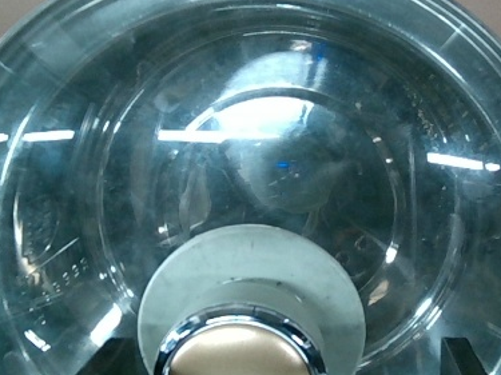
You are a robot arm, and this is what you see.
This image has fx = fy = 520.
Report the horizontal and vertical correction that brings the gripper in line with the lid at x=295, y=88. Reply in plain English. The horizontal and vertical correction to target the lid is 0.1 cm to the right and 8.4 cm up.
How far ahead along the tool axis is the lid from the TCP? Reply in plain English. Ignoring sideways offset, the lid is ahead of the fingertips along the gripper's pointing direction by 3.4 cm.
